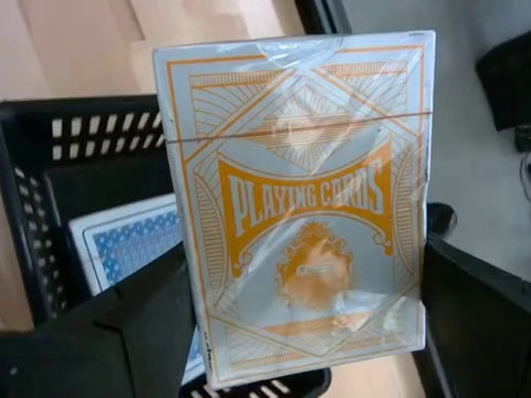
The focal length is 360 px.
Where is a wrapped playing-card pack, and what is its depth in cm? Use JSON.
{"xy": [299, 199], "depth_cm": 9.3}
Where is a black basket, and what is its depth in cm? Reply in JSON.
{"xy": [28, 221], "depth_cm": 12.6}
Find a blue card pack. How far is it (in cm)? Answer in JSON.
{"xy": [133, 260], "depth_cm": 17.0}
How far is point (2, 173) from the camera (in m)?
0.121
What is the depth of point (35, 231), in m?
0.133
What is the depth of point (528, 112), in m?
2.127
